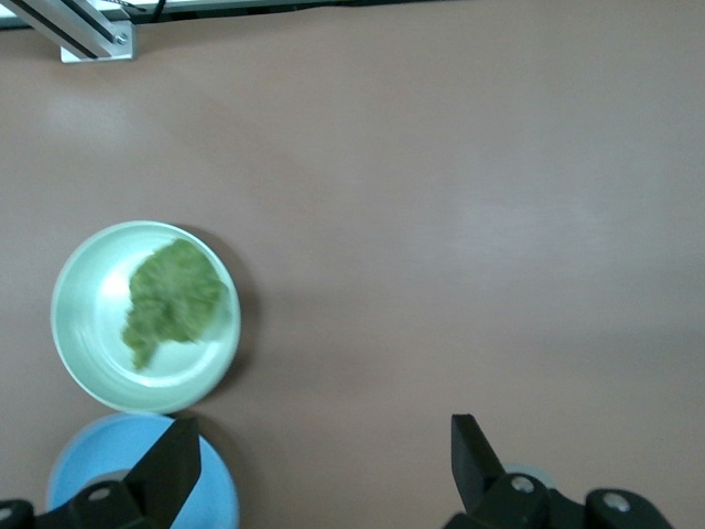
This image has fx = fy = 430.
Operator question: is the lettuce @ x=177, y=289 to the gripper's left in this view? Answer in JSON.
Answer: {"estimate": true}
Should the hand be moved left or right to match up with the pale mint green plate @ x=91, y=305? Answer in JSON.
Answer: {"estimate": "left"}
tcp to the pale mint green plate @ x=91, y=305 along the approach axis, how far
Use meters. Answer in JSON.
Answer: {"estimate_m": 0.295}
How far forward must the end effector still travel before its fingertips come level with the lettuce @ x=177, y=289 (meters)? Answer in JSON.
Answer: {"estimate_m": 0.275}
